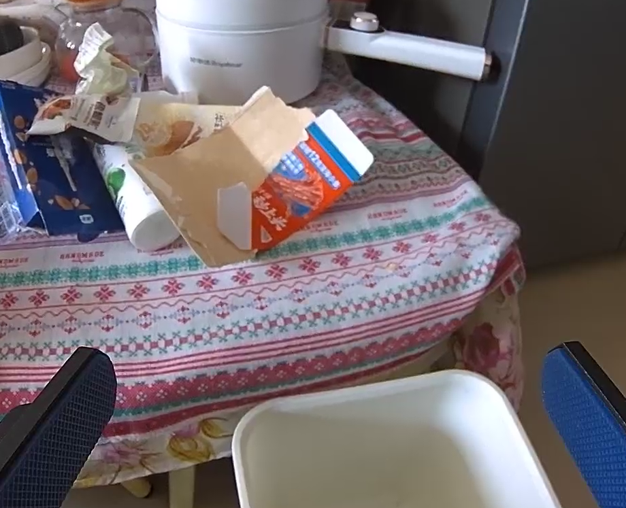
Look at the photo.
[request] Next, the distance between the surface at [39, 260] and the surface at [426, 154]. (in centimeters) Just the number.
[reply] 43.6
[request] What distance is the surface at [277, 396] from the camera at? (in centimeters) Just the number.
[reply] 38.6
[request] If I'm looking through this camera, how far away is the surface at [426, 154]? (in centimeters) Just the number.
[reply] 58.3
[request] Along the viewing direction, how far away is the surface at [286, 396]? (in centimeters) Just the number.
[reply] 39.1
